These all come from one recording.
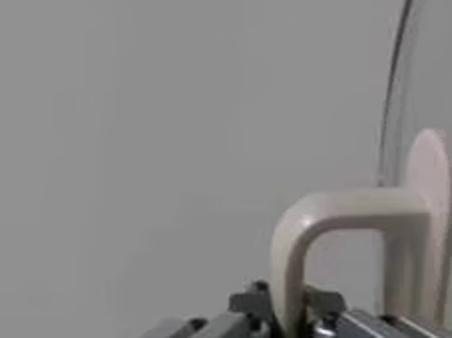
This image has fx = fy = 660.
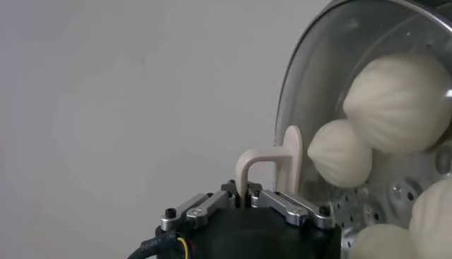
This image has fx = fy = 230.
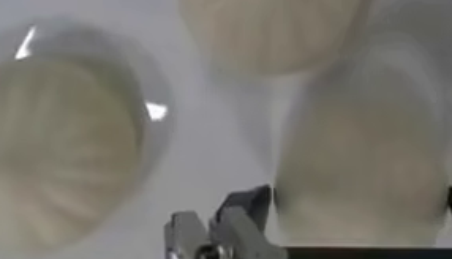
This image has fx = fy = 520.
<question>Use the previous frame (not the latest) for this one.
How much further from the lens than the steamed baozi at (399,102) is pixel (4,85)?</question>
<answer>28.4 centimetres</answer>
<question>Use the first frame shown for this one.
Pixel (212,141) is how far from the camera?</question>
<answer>50.7 centimetres</answer>
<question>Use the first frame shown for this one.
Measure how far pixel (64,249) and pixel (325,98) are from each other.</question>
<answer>23.7 centimetres</answer>
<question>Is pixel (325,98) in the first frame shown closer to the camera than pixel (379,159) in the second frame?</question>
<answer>no</answer>
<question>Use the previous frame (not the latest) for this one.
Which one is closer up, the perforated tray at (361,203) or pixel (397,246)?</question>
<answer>pixel (397,246)</answer>
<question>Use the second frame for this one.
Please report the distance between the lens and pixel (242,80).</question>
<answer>47.9 centimetres</answer>
